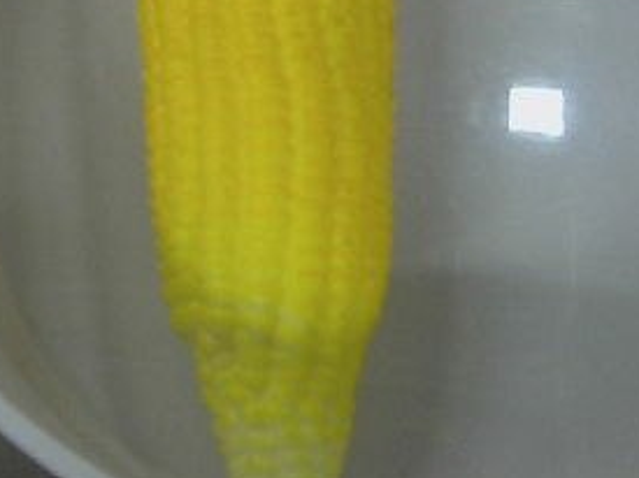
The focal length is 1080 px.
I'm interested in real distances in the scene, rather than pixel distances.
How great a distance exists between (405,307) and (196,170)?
0.052 meters

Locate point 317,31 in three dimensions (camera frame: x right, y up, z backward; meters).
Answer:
(0.000, 0.036, -0.188)

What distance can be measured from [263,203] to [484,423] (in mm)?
60

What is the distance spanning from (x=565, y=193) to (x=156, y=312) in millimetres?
86

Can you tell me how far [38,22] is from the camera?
0.226 m

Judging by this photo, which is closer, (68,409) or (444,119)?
(68,409)

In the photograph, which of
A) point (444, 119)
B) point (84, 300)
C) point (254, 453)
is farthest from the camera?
point (444, 119)

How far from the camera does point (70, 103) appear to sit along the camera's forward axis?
0.722ft

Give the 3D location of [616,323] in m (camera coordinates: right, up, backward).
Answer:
(0.057, -0.016, -0.216)

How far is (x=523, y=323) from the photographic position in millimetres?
213

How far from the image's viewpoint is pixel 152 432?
19.8cm

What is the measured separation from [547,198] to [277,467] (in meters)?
0.081

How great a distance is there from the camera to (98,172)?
0.706 feet

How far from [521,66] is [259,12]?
0.235 ft

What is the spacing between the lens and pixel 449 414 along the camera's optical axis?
20.5 cm

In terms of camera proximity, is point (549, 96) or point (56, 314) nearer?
point (56, 314)

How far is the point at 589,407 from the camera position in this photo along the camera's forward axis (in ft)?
0.684

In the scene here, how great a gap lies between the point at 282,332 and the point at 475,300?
0.162ft

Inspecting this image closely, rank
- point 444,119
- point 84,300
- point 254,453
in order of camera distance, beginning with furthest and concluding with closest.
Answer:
point 444,119, point 84,300, point 254,453

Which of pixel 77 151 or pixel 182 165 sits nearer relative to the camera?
pixel 182 165

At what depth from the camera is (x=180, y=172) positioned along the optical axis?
0.617ft

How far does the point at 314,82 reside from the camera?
18.6 centimetres

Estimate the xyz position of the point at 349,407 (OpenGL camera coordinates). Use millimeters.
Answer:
(5, -29, -191)
